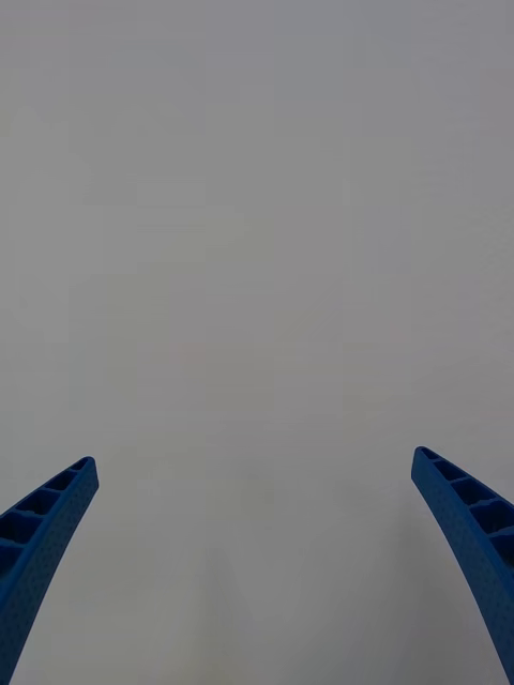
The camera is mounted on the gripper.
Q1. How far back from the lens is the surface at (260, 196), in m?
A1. 0.236 m

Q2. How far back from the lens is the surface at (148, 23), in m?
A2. 0.263 m

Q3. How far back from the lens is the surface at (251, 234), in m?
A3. 0.236 m

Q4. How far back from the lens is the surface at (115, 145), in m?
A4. 0.259 m

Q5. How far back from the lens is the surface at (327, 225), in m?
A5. 0.228 m

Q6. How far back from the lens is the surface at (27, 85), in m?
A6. 0.281 m

